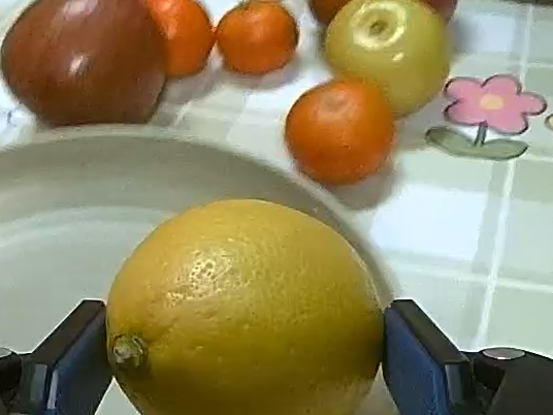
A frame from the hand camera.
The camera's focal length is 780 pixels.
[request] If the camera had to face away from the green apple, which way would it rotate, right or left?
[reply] left
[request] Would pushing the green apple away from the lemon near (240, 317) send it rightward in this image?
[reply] yes
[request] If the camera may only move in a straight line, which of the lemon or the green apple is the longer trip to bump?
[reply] the green apple
